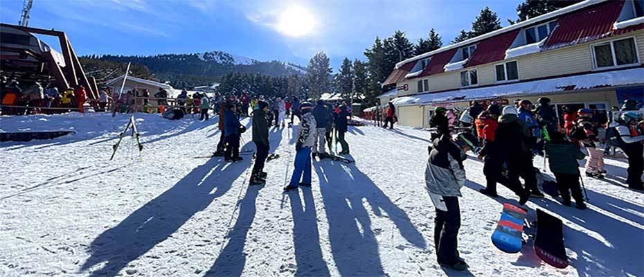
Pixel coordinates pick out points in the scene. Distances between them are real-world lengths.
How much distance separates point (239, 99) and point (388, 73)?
26479mm

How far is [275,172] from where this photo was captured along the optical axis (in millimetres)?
6801

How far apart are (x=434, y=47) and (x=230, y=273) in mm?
44247

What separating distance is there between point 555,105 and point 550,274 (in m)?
18.3

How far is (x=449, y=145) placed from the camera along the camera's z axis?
2.86m

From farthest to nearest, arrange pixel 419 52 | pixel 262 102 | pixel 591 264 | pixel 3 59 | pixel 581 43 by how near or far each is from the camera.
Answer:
pixel 419 52, pixel 3 59, pixel 581 43, pixel 262 102, pixel 591 264

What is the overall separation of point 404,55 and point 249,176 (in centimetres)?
4147

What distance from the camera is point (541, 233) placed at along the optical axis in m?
3.01

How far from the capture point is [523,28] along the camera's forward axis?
731 inches

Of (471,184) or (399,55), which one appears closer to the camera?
(471,184)

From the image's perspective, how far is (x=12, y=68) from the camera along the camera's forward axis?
61.5 ft

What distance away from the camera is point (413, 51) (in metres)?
41.8

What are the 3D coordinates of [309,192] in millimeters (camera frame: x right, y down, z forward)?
(-245, 1097, 5230)

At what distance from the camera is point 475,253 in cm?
311

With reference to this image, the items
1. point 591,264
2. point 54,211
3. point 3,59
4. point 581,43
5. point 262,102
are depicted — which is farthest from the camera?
point 3,59

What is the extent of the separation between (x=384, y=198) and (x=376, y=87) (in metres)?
39.5

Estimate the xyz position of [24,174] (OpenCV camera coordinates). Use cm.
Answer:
(-654, 80, 570)

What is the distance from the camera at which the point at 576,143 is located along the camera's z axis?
5.79 metres

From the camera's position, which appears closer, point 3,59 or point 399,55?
point 3,59

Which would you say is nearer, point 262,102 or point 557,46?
point 262,102

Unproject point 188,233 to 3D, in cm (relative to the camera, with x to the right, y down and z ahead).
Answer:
(-180, 128, 349)

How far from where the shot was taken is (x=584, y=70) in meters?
14.8

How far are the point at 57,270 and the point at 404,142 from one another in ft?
39.6
